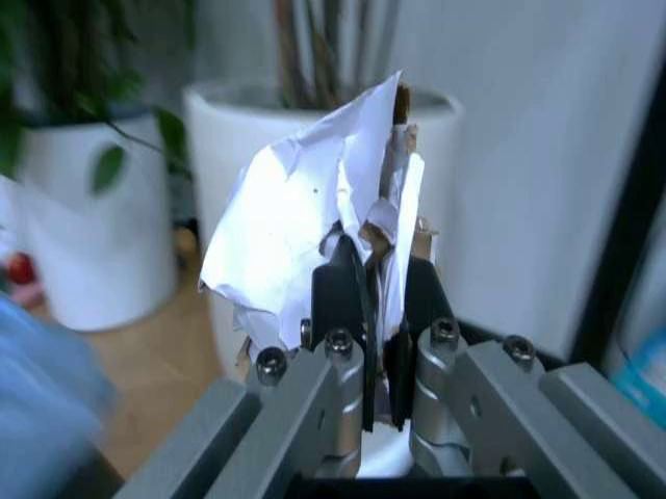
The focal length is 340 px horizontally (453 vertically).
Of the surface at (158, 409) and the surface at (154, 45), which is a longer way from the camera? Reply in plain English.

Between the surface at (158, 409) and the surface at (154, 45), the one lying at greater depth is the surface at (154, 45).

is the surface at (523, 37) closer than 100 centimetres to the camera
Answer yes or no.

Yes.

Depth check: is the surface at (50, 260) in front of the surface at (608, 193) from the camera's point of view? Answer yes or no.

No.

